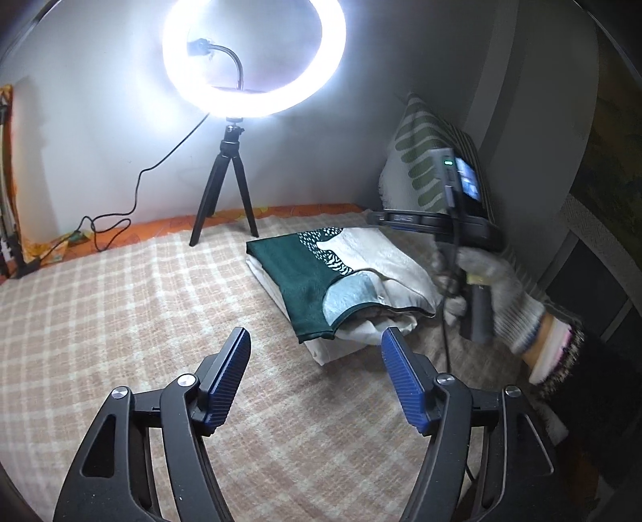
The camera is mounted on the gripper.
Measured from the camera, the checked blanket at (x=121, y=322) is 22.6 cm away.
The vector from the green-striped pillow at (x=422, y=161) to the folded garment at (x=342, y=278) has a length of 50.9 cm.
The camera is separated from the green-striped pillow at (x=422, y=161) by 62.6 cm.
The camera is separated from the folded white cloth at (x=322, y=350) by 26.2 cm.
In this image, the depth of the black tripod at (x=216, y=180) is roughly 36.6 cm.
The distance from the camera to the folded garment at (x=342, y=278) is 34.3 cm.
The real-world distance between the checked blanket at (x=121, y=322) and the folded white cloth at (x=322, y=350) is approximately 24.5 cm.
